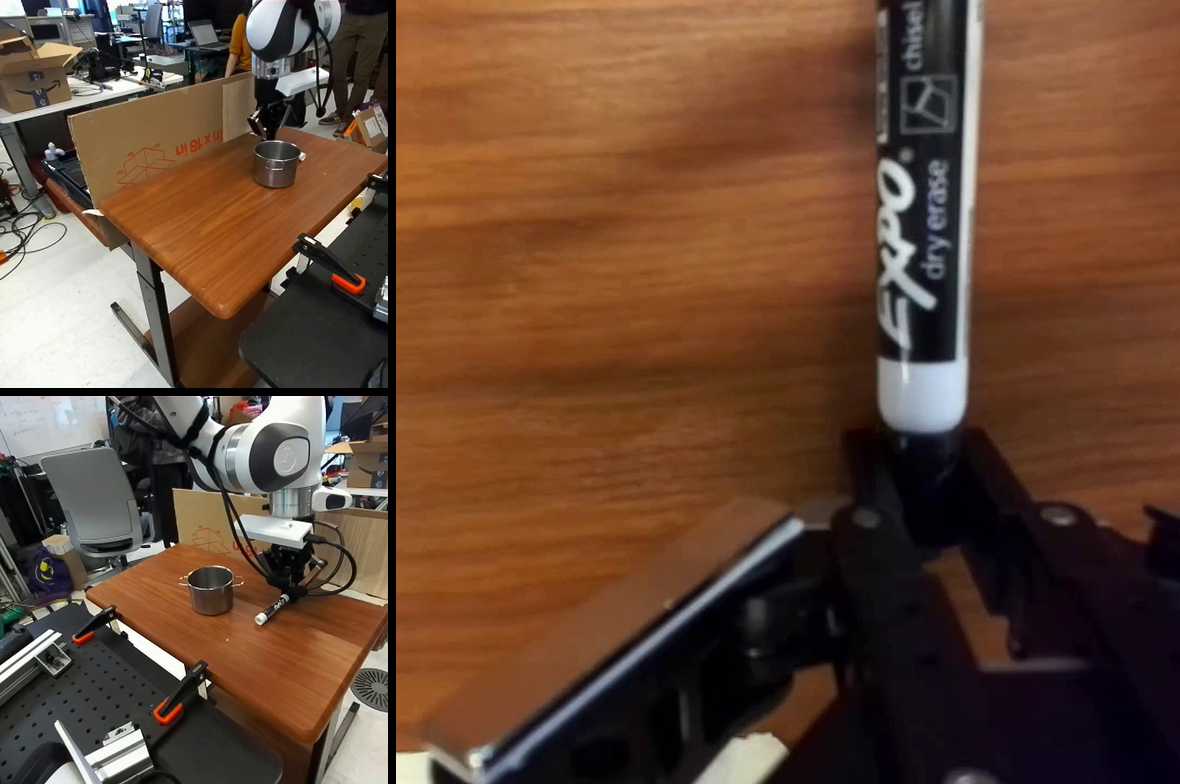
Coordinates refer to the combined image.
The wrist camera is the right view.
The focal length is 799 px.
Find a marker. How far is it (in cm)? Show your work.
Location: (922, 219)
Edge pixels: (877, 221), (974, 223)
Size in pixels = √((974 − 877)² + (223 − 221)²) = 97 px
Physical size ≈ 1.6 cm
Distance = focal length × physical size ÷ size in pixels = 799 × 1.6 ÷ 97 = 13.2 cm
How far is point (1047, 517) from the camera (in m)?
0.127
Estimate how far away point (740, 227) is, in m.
0.154
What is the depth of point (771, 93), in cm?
14.7
